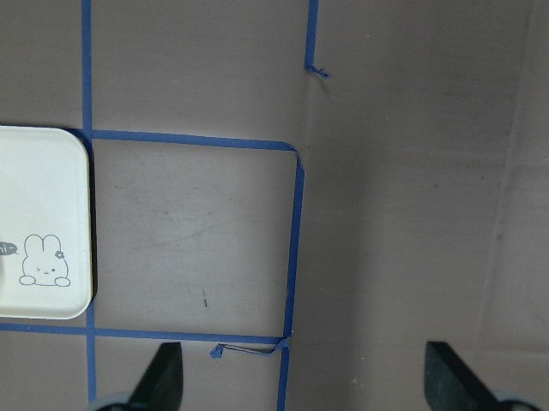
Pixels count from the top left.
- true distance the spot at (140, 198) to the spot at (161, 175) (cm): 3.6
- foreground pick, the spot at (21, 34) vs the spot at (440, 330): spot at (21, 34)
- depth reading for the spot at (282, 187) (cm): 45.7
- camera range to the spot at (161, 175) (cm): 45.2
- camera-to-spot at (140, 198) distance (cm): 45.6
